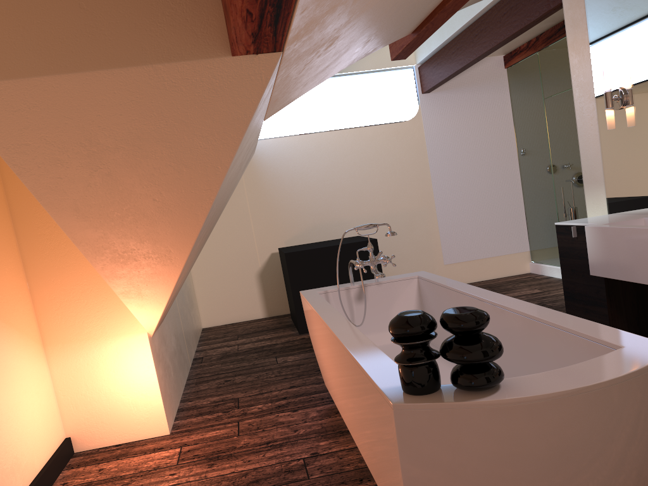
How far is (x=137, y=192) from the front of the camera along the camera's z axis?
6.03ft

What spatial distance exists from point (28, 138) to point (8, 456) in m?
1.59

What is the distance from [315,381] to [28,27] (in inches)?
112

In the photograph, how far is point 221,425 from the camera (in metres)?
3.22

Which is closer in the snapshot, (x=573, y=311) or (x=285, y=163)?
(x=573, y=311)

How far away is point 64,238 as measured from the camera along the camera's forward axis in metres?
2.97

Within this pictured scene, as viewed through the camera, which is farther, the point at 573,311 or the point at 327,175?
the point at 327,175

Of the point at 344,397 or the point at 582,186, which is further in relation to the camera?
the point at 582,186

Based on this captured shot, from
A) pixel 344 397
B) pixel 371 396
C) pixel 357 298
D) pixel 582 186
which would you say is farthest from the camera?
pixel 582 186

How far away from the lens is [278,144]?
6.08 m

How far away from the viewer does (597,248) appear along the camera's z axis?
2.90m

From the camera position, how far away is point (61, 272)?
299 centimetres

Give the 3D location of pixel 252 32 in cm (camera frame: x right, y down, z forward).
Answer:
(-16, -51, 124)

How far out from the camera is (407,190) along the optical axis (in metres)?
6.33

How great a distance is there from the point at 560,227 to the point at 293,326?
2908mm

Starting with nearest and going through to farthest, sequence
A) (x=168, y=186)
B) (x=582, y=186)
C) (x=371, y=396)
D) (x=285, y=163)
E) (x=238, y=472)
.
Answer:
(x=371, y=396) < (x=168, y=186) < (x=238, y=472) < (x=582, y=186) < (x=285, y=163)

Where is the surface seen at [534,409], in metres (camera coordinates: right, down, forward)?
(0.50, 0.34, 1.33)

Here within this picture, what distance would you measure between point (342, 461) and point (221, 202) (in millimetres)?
1316

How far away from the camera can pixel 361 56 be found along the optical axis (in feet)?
9.37

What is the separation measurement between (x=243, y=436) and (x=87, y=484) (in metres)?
0.79

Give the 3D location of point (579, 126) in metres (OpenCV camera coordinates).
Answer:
(1.64, -0.89, 3.60)

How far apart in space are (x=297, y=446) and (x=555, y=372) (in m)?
1.66

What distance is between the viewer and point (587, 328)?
1784mm
